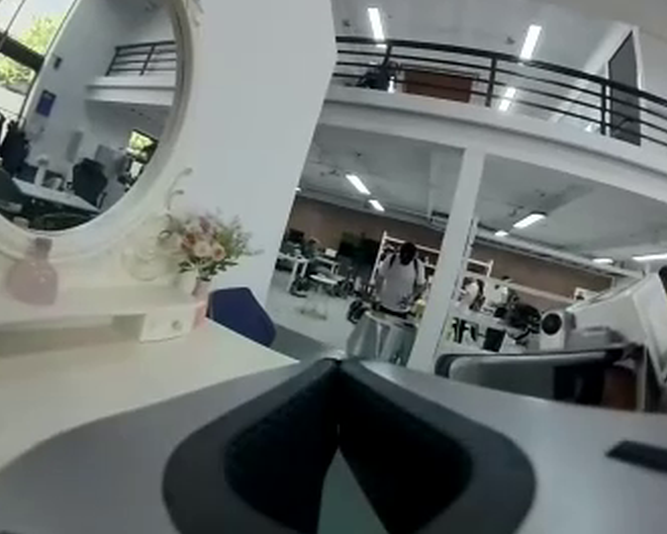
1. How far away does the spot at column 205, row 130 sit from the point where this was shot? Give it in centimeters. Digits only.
72
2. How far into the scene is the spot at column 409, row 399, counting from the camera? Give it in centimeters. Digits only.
9
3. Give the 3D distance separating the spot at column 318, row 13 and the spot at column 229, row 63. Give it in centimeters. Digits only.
69
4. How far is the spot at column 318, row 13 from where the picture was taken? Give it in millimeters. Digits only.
1048
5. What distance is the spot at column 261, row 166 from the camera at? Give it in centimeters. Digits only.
107
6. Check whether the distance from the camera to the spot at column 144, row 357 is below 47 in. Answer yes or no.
yes
